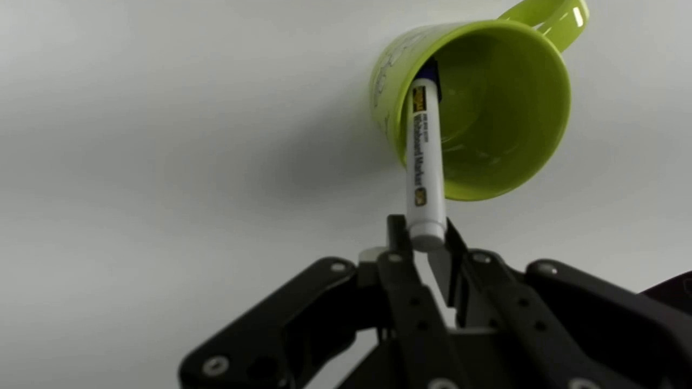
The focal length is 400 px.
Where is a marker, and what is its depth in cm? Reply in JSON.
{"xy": [426, 214], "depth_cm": 14.8}
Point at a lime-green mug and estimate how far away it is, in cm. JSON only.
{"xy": [500, 65], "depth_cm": 22.2}
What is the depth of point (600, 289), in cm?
11.1
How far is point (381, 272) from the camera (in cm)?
12.2
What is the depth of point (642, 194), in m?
0.320
